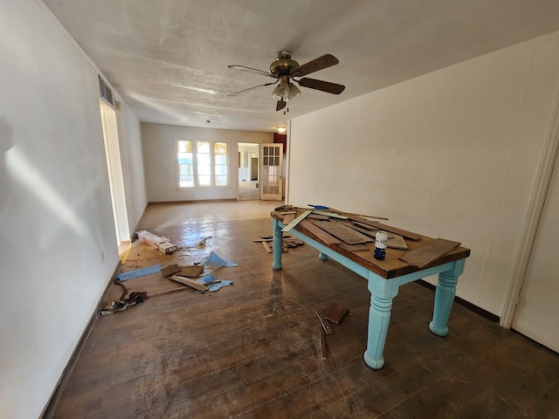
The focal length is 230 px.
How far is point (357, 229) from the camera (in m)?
2.047
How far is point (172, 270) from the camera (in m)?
2.822
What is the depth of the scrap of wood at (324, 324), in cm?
197.3
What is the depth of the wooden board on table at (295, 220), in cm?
228.9
